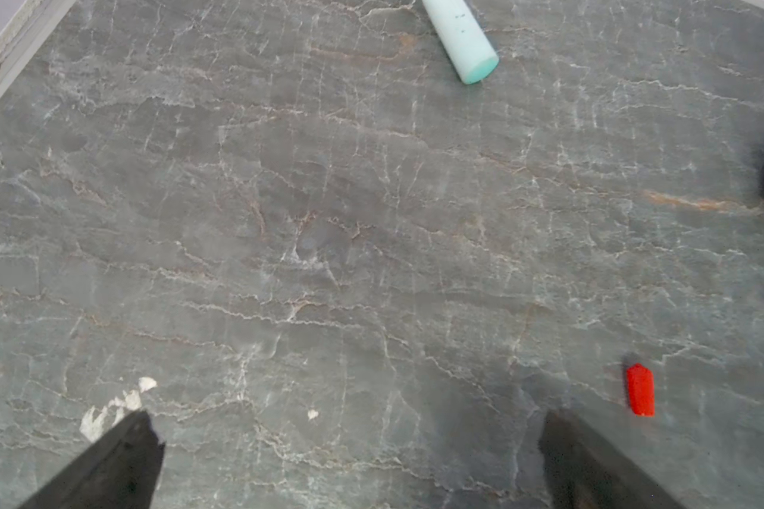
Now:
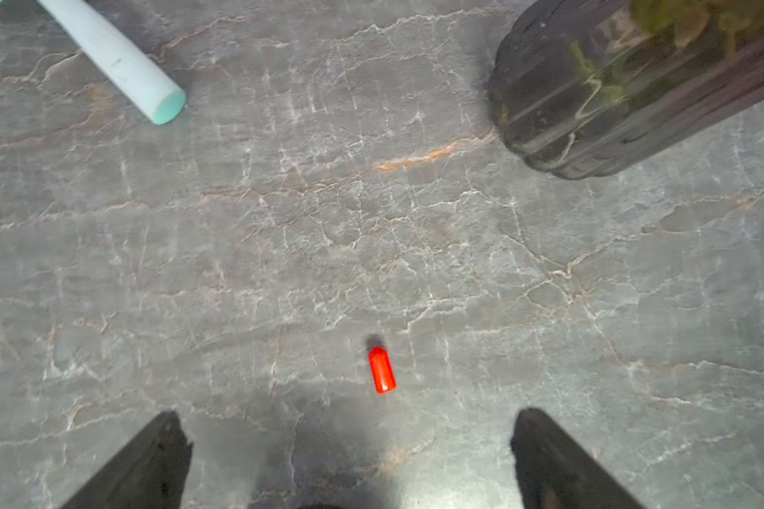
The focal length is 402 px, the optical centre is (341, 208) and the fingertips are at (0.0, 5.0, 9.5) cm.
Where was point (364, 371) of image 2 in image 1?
[612, 387]
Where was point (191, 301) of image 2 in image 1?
[447, 245]
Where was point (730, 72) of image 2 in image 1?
out of view
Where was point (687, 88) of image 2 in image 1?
out of view
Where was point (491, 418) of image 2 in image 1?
[747, 502]
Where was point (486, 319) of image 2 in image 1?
[746, 384]
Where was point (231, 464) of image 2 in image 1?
[449, 432]
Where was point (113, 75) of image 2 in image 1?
[451, 25]
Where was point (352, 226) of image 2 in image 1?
[617, 237]
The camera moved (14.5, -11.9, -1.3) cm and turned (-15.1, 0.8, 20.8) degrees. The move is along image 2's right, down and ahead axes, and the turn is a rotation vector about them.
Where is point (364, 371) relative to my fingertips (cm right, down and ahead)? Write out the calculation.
In image 1: (612, 387)
Lens distortion: small
With the camera's turn undone = (612, 387) rotated by (15.1, -0.8, -20.8) degrees = (617, 174)
Parallax in x = 617 − 364 = 253 px
Pixels from centre = 617 − 341 = 276 px
Depth = (focal length × move right − pixels from centre × move ahead) / parallax = (402 × 14.5 − 276 × (-1.3)) / 253 = (5829 − (-358.8)) / 253 = 6187.8 / 253 = 24.5 cm
Right of the camera ≈ 1.4 cm
Down from the camera ≈ 9.3 cm
Offset = (right, down, depth) − fingertips = (1.4, 9.3, 24.5) − (0.0, 5.0, 9.5) = (1.4, 4.3, 15.0) cm
Would closing now pinch that exact spot? no
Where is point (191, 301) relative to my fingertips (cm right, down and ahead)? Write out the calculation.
In image 1: (447, 245)
Lens distortion: small
With the camera's turn undone = (447, 245) rotated by (15.1, -0.8, -20.8) degrees = (430, 100)
Parallax in x = 430 − 191 = 239 px
Pixels from centre = 430 − 341 = 89 px
Depth = (focal length × move right − pixels from centre × move ahead) / parallax = (402 × 14.5 − 89 × (-1.3)) / 239 = (5829 − (-115.7)) / 239 = 5944.7 / 239 = 24.9 cm
Right of the camera ≈ -9.3 cm
Down from the camera ≈ 5.4 cm
Offset = (right, down, depth) − fingertips = (-9.3, 5.4, 24.9) − (0.0, 5.0, 9.5) = (-9.3, 0.4, 15.4) cm
Would closing now pinch that exact spot? no
